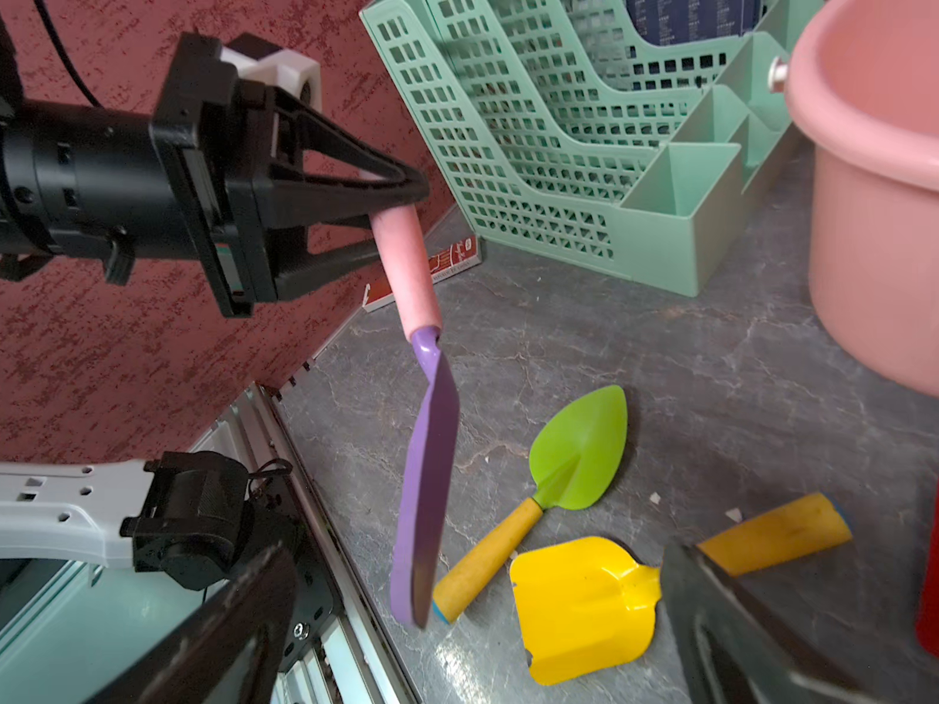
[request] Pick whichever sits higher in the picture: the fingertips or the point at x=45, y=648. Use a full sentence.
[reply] In the picture, the fingertips appear higher than the point at x=45, y=648.
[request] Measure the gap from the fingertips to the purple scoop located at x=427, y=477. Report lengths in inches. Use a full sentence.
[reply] Measured at the fingertips, my distance to the purple scoop located at x=427, y=477 is 1.3 inches.
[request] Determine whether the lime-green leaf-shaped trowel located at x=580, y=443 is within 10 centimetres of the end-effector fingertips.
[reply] Nope.
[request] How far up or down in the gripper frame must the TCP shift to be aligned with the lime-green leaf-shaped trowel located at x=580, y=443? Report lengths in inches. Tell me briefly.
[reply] Shift 5.1 inches down.
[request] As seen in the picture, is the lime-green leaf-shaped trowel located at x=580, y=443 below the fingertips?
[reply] Nope.
